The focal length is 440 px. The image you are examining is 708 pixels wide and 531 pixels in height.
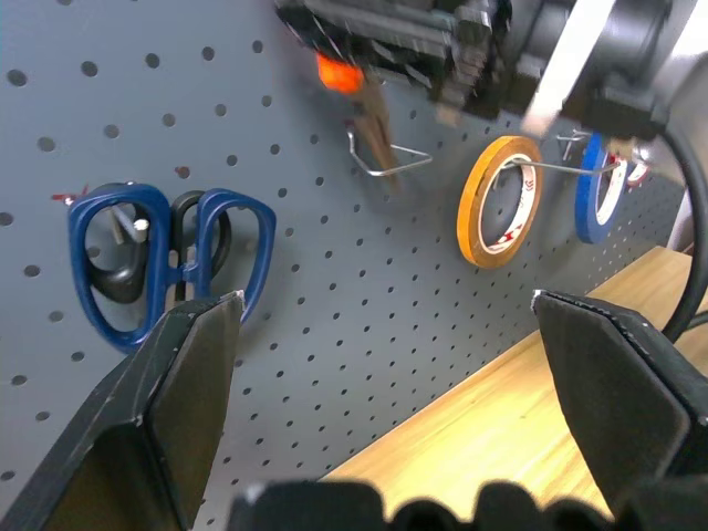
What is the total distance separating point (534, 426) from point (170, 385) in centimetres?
39.2

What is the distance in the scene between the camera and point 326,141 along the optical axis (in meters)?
0.238

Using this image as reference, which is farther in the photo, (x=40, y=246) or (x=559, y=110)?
(x=40, y=246)

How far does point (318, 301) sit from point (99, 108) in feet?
0.524

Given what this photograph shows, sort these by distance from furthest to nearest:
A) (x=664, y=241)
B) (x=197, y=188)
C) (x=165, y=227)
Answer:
(x=664, y=241)
(x=197, y=188)
(x=165, y=227)

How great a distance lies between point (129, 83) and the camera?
17.5 centimetres

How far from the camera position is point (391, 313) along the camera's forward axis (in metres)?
0.330

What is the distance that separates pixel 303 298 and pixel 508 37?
0.184m

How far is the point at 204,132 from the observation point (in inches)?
7.86

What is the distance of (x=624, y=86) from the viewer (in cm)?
13.4

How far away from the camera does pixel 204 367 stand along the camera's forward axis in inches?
3.11

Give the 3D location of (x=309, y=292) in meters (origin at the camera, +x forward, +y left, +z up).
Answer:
(0.274, 0.026, -0.015)

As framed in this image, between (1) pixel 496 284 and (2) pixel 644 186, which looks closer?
(1) pixel 496 284

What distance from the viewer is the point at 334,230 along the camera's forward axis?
0.266 m

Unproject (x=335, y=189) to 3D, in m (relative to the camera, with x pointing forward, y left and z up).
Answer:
(0.254, 0.009, 0.046)

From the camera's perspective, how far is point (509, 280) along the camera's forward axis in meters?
0.412

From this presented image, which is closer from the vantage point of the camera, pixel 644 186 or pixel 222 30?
pixel 222 30

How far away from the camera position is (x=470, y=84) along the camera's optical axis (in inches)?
5.77

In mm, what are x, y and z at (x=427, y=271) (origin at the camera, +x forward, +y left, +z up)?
(335, -59, -2)

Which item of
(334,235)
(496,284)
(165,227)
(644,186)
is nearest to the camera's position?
(165,227)

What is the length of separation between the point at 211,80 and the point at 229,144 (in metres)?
0.029

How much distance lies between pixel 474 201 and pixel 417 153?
2.33 inches
